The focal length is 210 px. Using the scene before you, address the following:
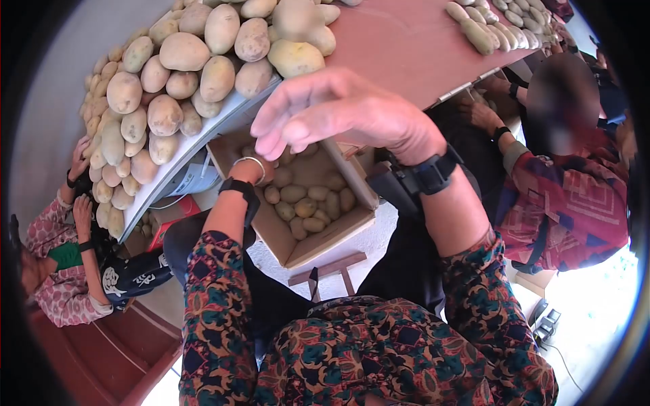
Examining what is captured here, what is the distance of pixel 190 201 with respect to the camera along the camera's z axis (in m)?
0.69

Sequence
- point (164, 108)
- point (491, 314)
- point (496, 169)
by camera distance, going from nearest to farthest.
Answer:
point (491, 314)
point (164, 108)
point (496, 169)

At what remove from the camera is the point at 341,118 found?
0.13m

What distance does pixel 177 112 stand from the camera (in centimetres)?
24.7

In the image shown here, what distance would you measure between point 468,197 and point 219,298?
0.30 metres

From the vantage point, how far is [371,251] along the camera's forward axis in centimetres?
76.4

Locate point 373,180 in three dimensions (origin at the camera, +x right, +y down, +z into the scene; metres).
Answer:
(0.055, -0.029, 0.231)

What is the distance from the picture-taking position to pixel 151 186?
317 mm

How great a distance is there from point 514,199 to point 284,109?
1.842 feet

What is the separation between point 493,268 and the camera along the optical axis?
0.623 ft

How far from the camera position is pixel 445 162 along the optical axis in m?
0.17

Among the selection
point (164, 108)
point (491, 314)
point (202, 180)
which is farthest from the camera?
point (202, 180)

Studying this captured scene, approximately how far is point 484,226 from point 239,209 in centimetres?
34.5

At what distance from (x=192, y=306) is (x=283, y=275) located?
59.8 centimetres

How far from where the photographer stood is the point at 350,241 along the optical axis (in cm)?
74.4

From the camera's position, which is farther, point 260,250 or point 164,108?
point 260,250

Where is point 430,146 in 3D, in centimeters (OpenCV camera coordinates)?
(9.8, -5.5, 17.0)

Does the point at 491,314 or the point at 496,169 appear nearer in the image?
the point at 491,314

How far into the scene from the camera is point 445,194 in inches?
7.44

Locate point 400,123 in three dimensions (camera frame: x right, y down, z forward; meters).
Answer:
(0.060, -0.065, 0.149)

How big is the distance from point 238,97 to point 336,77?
0.24 meters

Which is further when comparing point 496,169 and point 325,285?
point 325,285

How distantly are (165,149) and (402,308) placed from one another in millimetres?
461
